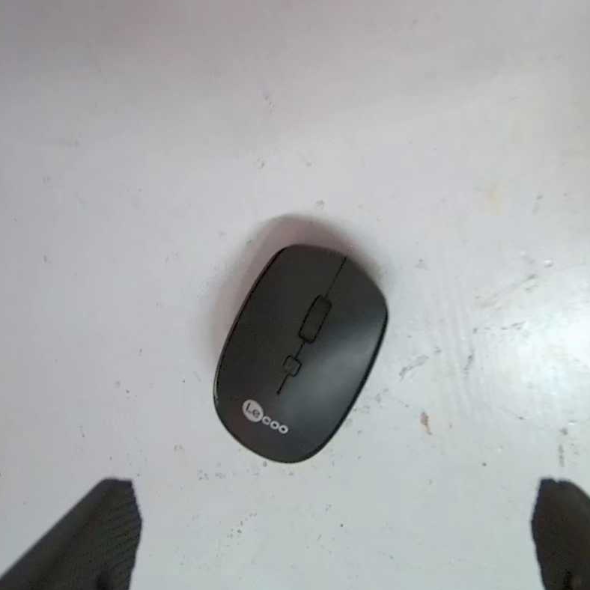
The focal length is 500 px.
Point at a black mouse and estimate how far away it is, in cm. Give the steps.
Position in the image: (301, 347)
Opposite edges: (250, 449), (347, 257)
Apparent size = √((347 − 250)² + (449 − 257)²) = 215 px
True size ≈ 8.8 cm
Depth = focal length × true size / apparent size = 500 × 8.8 / 215 = 20.5 cm
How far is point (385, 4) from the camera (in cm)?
17.6
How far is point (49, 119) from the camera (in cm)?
22.5
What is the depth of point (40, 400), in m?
0.28
